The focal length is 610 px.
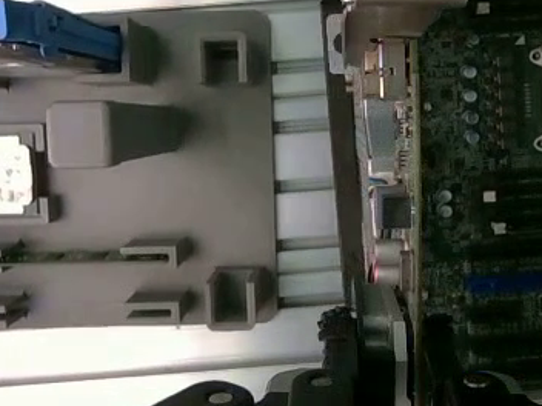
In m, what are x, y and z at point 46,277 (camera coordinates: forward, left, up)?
(0.432, 0.148, -0.049)

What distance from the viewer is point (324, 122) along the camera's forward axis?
0.40 metres

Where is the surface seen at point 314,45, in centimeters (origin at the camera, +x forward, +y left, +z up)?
(39.4, -2.9, 10.4)

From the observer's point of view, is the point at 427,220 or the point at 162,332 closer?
the point at 427,220

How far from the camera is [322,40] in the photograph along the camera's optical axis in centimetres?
38.9

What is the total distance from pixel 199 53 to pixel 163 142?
5.9 centimetres

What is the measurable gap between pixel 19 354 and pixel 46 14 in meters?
0.27

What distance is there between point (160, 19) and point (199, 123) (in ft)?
0.24

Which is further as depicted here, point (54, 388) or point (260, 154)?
point (54, 388)

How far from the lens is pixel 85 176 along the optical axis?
41.9 cm

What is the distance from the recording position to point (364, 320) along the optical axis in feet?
0.48

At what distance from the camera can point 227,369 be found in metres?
0.43

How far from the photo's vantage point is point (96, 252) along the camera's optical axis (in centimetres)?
41.9

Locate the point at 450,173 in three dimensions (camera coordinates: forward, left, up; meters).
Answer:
(0.377, -0.114, 0.019)

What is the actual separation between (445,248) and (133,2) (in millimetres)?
261

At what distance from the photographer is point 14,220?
1.358 feet

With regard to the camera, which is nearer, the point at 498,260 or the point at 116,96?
the point at 498,260

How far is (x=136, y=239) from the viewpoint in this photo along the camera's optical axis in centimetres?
42.1

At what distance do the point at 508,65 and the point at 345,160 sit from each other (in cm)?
11.9

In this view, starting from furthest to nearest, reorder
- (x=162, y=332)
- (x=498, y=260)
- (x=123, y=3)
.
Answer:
(x=162, y=332) → (x=123, y=3) → (x=498, y=260)

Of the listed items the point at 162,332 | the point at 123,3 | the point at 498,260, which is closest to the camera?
the point at 498,260

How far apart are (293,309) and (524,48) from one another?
0.756 feet

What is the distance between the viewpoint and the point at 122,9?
0.41m
